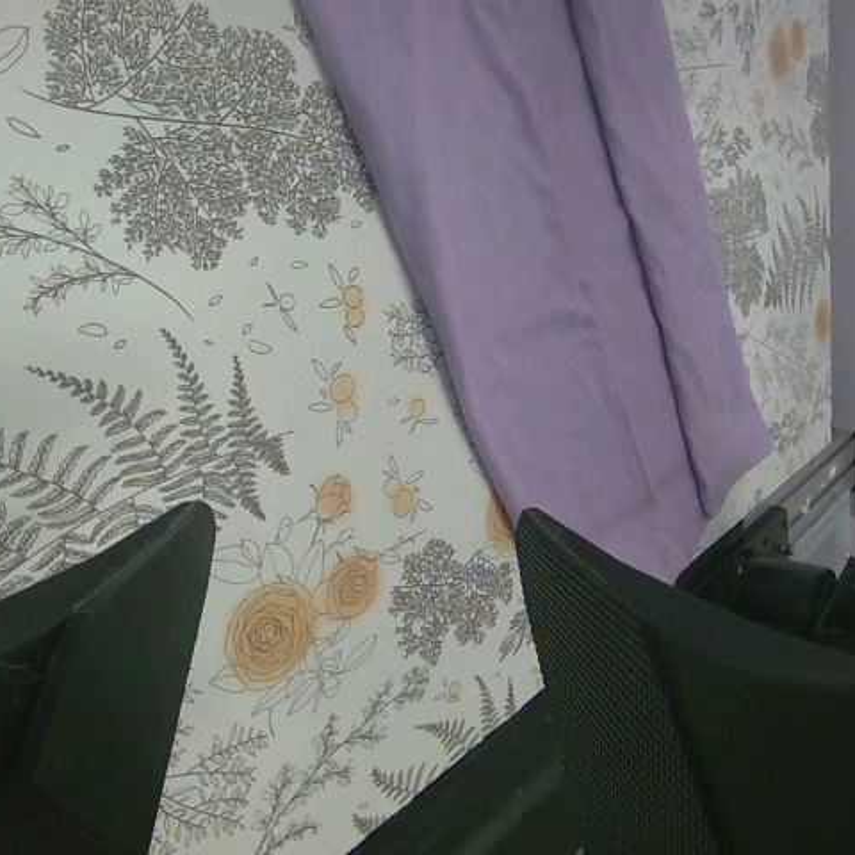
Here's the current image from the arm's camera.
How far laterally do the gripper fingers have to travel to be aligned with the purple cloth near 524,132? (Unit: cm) right by 7.7 cm
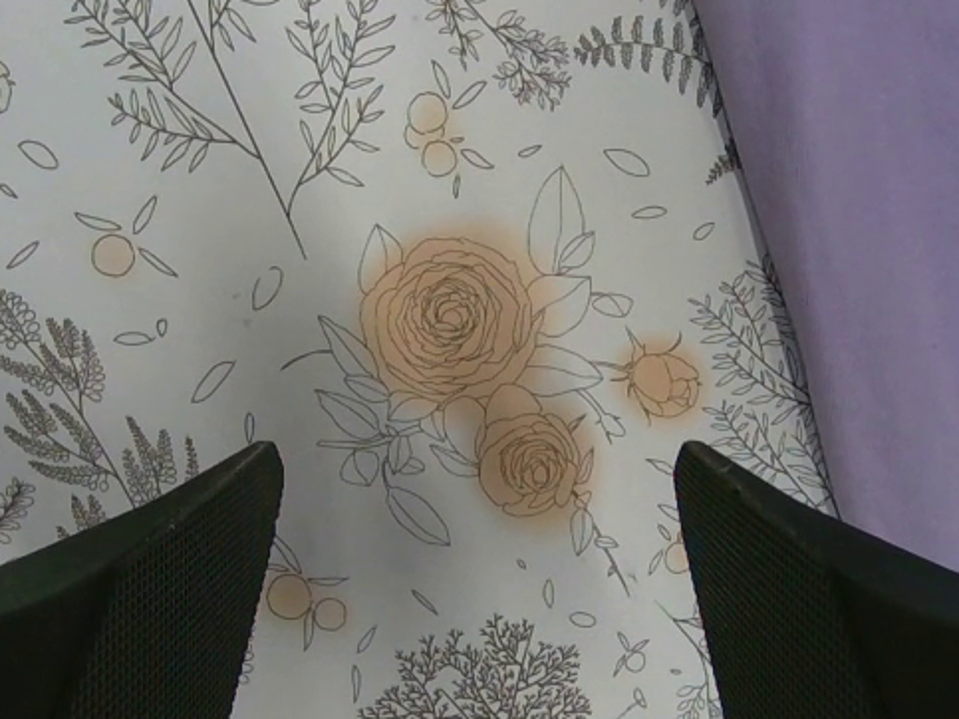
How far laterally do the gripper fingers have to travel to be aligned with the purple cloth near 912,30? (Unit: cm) right by 10.6 cm
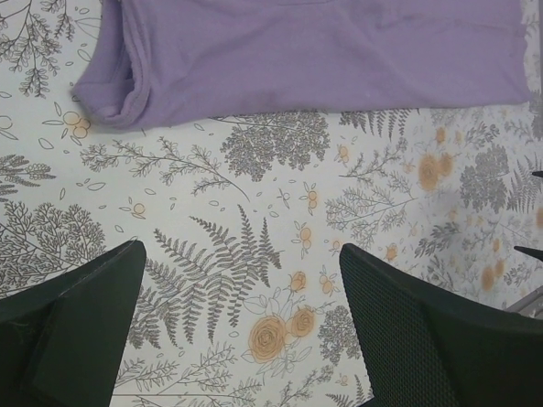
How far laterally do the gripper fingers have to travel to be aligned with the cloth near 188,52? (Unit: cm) left by 3.8 cm
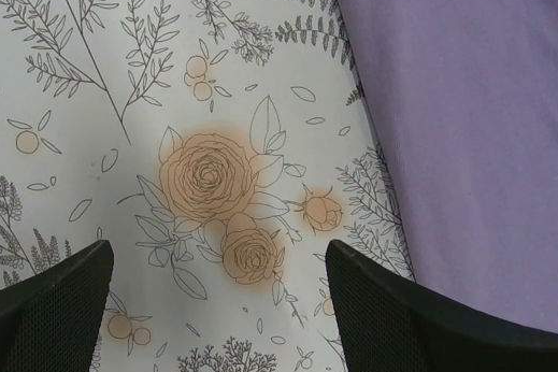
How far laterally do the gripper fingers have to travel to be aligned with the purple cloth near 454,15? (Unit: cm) right by 10.7 cm
